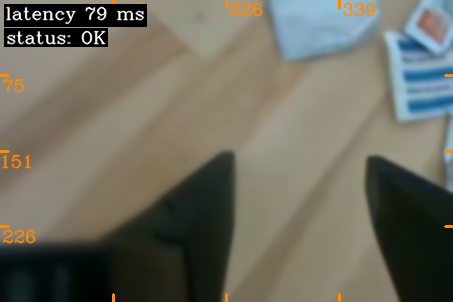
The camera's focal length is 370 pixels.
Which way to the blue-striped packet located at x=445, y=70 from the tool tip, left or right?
Right
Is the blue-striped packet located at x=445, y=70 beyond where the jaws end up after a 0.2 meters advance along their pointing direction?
No
